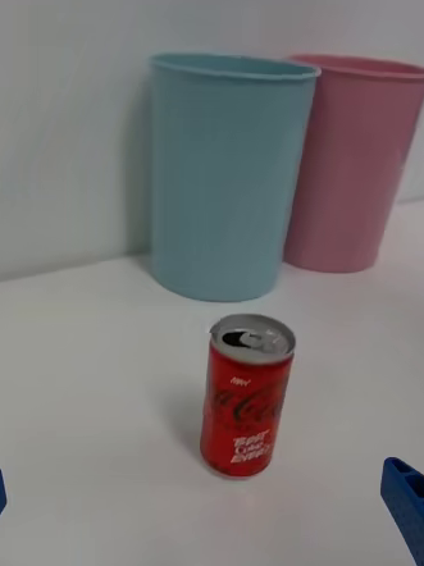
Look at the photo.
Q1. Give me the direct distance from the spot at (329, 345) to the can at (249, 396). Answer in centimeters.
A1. 20.9 centimetres

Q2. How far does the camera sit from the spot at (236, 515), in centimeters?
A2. 30.1 centimetres

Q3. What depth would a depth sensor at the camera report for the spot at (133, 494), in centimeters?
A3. 31.0 centimetres

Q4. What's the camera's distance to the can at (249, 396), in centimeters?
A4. 29.5 centimetres

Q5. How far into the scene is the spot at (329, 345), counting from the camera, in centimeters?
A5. 48.4 centimetres

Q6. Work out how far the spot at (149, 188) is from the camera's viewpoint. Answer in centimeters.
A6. 60.6 centimetres

